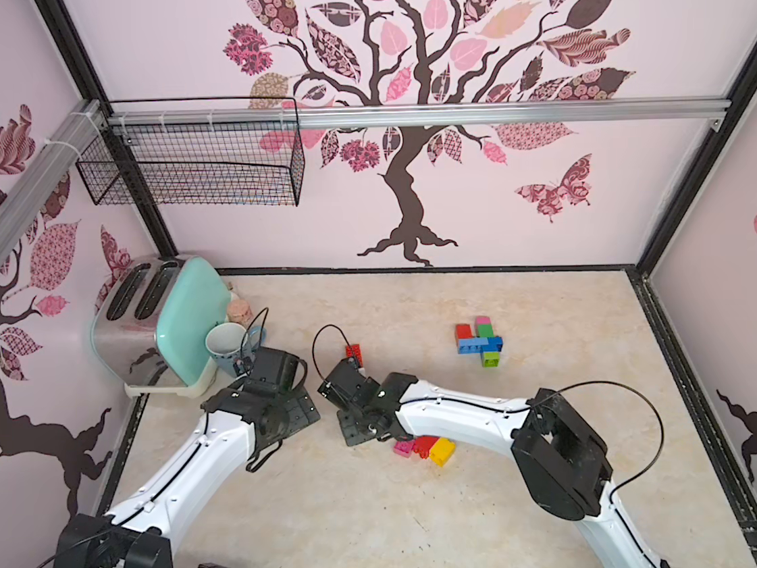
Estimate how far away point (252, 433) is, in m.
0.591
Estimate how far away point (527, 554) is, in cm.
81.8
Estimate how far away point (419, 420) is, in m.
0.639
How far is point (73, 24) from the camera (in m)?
0.815
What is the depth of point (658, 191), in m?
1.141
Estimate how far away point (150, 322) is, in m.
0.894
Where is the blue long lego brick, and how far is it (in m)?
(480, 344), 1.057 m
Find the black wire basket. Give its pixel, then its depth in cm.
(249, 152), 96.0 cm
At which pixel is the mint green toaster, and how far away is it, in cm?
(150, 323), 89.4 cm
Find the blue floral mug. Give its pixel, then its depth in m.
(231, 342), 1.006 m
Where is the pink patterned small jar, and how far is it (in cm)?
(238, 311), 101.0 cm
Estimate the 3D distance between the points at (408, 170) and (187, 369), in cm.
61.9
